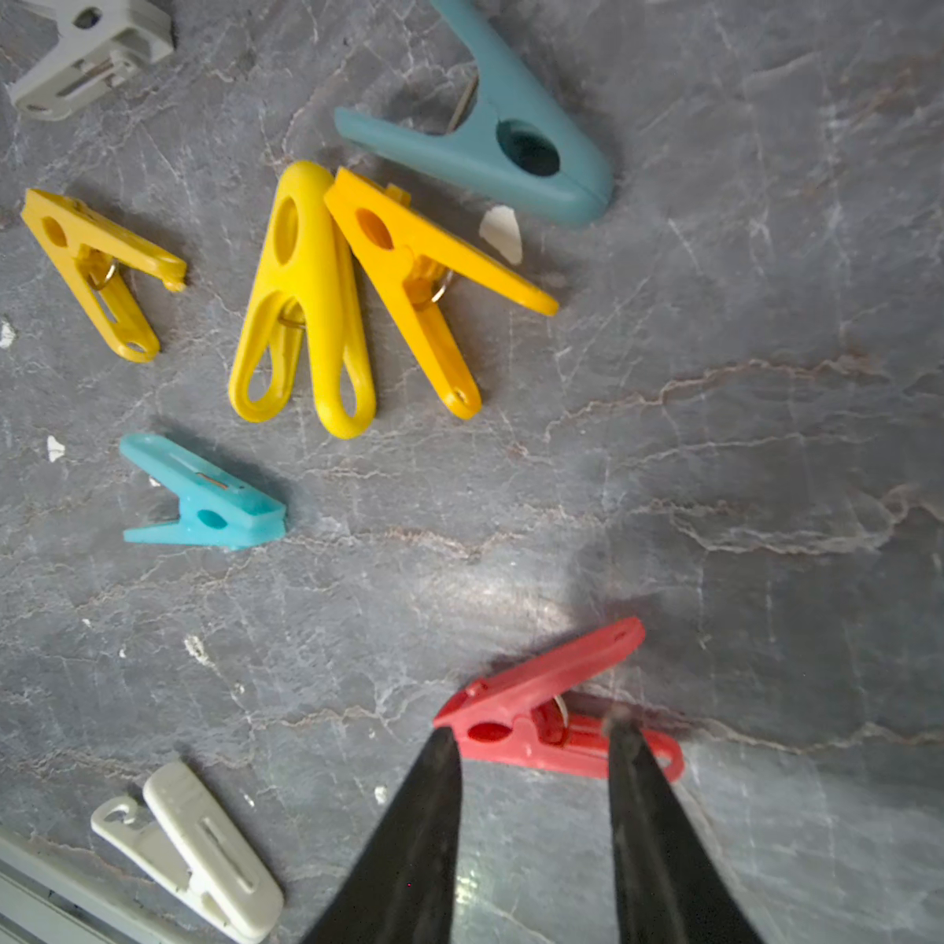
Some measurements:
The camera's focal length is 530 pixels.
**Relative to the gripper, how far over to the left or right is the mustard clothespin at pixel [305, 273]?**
5.0 cm to the left.

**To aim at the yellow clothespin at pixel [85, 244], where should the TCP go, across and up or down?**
12.3 cm to the left, 7.1 cm up.

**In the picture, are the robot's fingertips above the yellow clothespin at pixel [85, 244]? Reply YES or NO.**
NO.

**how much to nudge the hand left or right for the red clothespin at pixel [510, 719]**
0.4 cm to the left.

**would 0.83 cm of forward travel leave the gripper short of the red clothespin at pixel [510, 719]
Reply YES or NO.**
YES.

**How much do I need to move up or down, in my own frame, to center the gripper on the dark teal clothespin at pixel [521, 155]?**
9.1 cm up.

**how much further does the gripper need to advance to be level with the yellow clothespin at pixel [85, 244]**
Roughly 9.3 cm.

